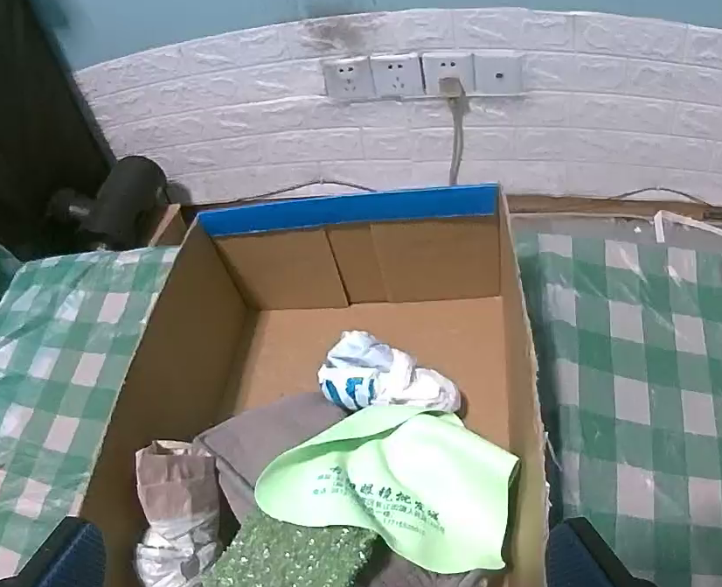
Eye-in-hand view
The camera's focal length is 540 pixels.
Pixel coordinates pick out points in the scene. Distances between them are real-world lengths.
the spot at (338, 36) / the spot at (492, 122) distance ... 307 millimetres
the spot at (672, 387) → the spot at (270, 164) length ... 883 millimetres
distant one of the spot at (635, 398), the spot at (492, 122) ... the spot at (492, 122)
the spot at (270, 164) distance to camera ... 1057 millimetres
